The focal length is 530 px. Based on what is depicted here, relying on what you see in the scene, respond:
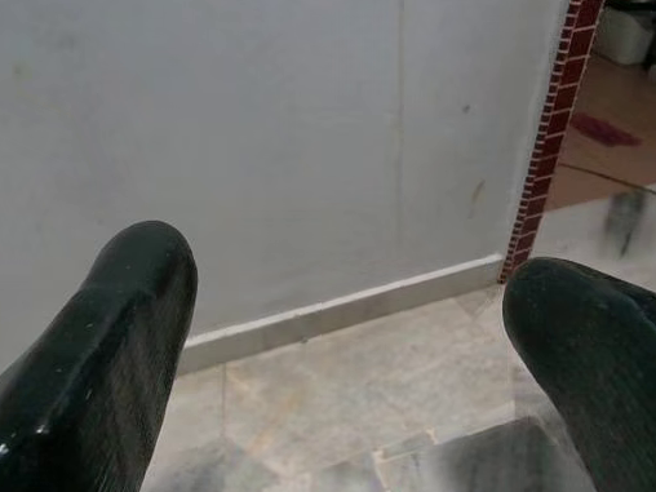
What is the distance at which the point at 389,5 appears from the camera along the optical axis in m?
0.780

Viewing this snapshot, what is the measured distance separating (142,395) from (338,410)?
3.245 ft

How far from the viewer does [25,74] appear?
66.8cm

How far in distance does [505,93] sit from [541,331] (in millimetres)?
927

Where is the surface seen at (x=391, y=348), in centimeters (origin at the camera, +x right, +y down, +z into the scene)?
(13.5, 21.8, 112.1)

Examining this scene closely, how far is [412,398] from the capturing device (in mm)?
1031

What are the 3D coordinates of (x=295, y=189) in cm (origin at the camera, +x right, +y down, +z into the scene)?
(-5.7, -9.7, 90.7)

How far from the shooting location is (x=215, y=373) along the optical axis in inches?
42.97

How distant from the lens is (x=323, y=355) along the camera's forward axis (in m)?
1.113

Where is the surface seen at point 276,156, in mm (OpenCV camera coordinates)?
(-84, -145, 859)

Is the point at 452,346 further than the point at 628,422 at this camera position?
Yes

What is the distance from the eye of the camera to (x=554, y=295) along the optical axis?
0.092 m

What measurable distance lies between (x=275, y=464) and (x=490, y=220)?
0.651 meters

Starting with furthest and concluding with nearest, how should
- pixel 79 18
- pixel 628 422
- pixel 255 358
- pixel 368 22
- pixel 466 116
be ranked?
pixel 255 358 > pixel 466 116 > pixel 368 22 > pixel 79 18 > pixel 628 422

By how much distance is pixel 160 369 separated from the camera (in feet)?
0.272

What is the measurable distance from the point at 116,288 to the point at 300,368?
3.432 ft

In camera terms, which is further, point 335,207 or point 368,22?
point 335,207

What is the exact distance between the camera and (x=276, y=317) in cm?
109.0

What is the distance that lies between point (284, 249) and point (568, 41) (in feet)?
2.013

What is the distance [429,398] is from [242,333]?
1.294 feet

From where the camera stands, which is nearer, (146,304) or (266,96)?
(146,304)

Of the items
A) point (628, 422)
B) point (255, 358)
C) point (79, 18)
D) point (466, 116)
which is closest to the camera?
point (628, 422)

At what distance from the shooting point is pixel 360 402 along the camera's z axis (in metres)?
1.029
